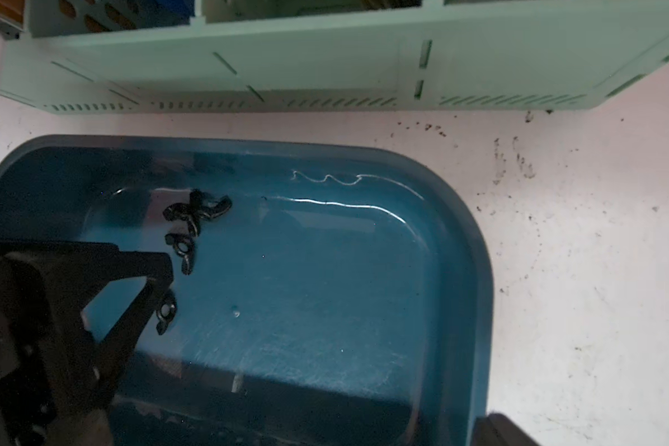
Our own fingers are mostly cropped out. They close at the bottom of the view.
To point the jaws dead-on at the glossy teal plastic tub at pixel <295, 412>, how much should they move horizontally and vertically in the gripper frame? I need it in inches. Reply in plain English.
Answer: Aligning the claw with the glossy teal plastic tub at pixel <295, 412> in the gripper frame takes 0.1 inches left and 3.9 inches down.
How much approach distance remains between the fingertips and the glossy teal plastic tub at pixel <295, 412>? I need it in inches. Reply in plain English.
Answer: Moving straight along its axis, the tool tip reaches the level of the glossy teal plastic tub at pixel <295, 412> after 3.3 inches.
